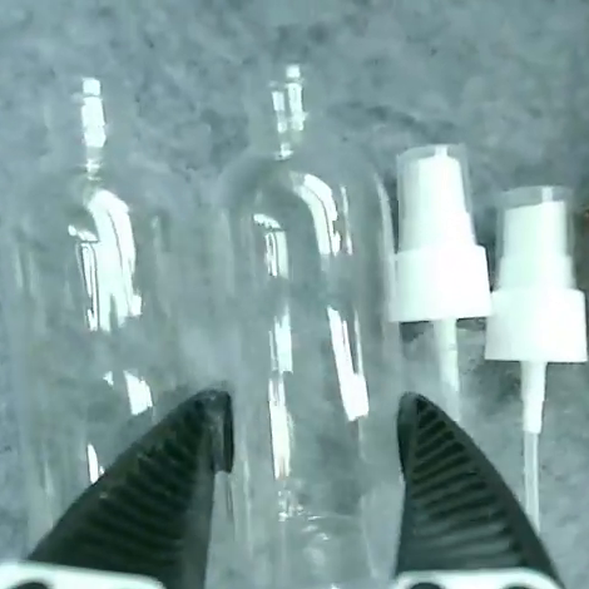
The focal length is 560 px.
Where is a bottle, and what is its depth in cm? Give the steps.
Pixel: (305, 256)
Edge pixels: (236, 335), (397, 326)
Span in the image = √((397 − 236)² + (335 − 326)²) = 161 px
Actual span ≈ 4.2 cm
Distance from the camera = focal length × actual span ÷ span in the image = 560 × 4.2 ÷ 161 = 14.6 cm
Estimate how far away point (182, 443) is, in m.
0.107
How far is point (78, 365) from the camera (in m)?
0.149
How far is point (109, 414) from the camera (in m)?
0.149
